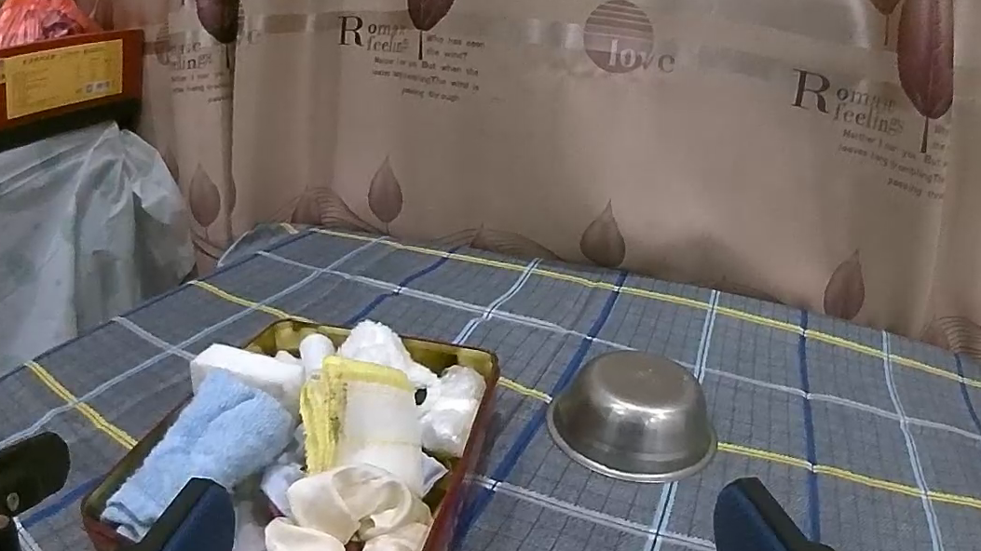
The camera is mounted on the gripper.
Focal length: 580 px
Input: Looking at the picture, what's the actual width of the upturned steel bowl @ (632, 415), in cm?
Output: About 11.8 centimetres
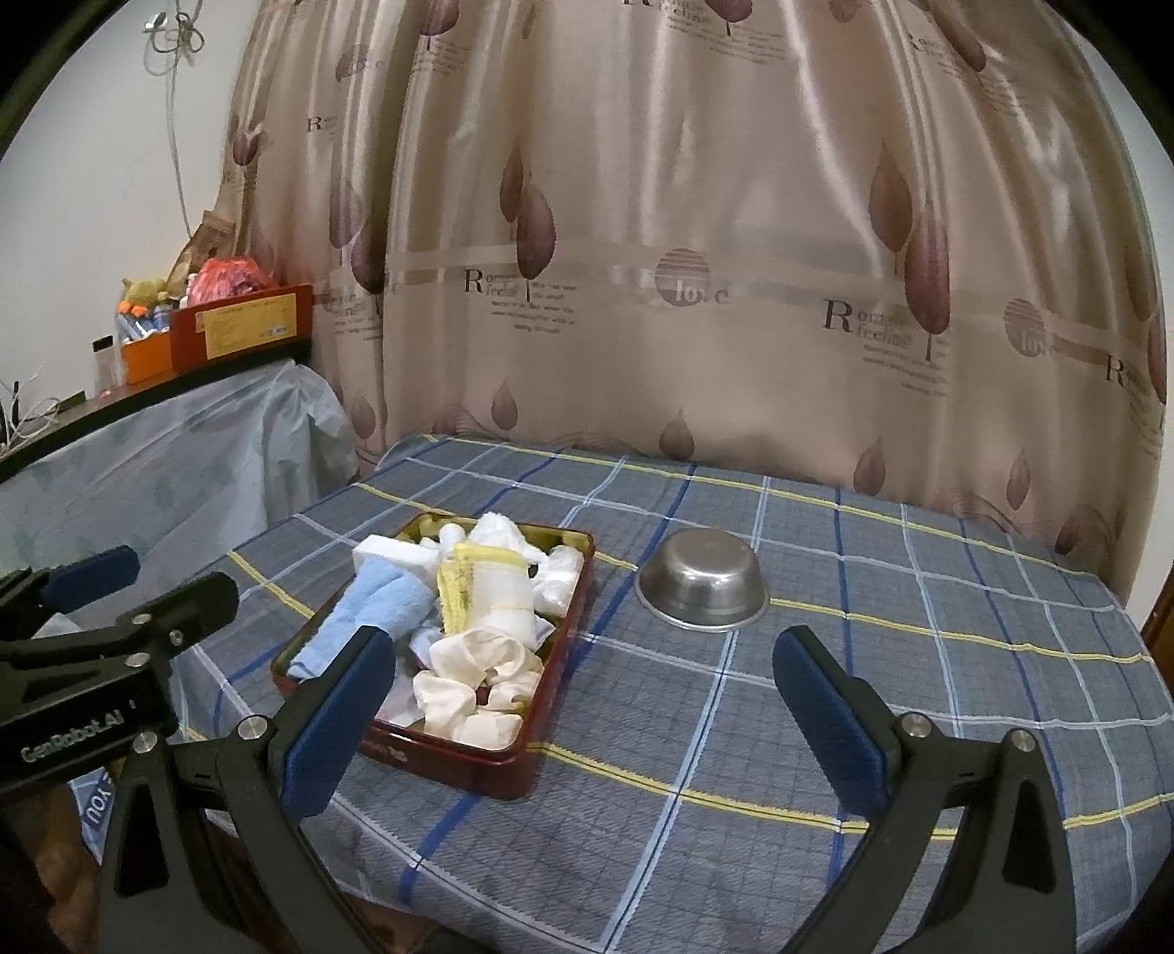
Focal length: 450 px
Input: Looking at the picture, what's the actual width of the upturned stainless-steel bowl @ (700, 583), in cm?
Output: About 11.7 centimetres
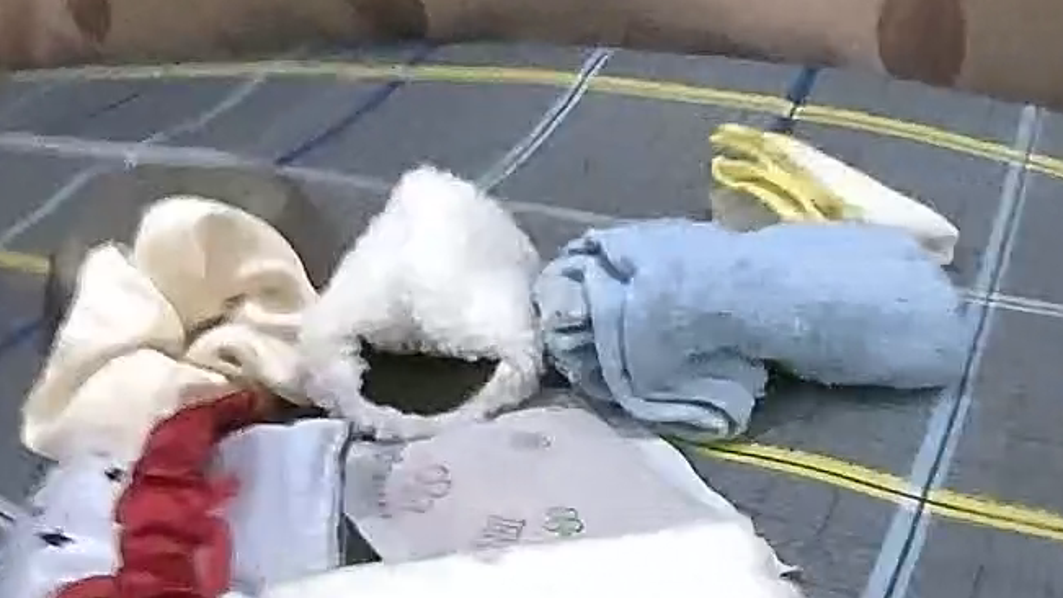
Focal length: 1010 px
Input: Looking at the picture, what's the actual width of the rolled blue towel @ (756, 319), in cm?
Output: About 4.7 centimetres
